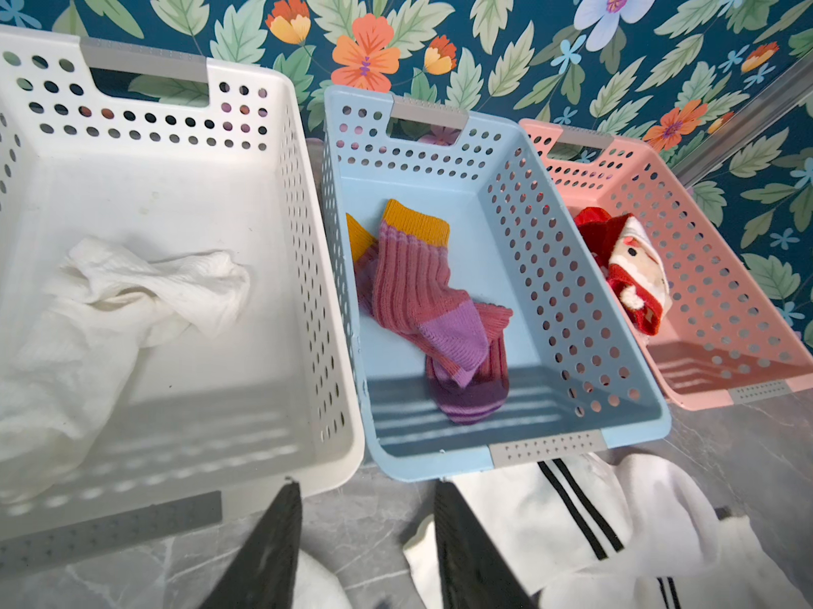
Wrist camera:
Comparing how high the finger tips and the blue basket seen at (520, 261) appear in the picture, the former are lower.
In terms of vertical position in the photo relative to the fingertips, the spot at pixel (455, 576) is further down.
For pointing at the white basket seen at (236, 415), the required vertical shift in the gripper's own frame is down.
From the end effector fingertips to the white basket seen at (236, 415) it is 6.4 inches.
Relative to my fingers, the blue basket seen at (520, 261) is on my right.
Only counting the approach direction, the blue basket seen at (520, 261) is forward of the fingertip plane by 10.5 inches.
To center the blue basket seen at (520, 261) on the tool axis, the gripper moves 5.9 inches to the right and 1.2 inches down.
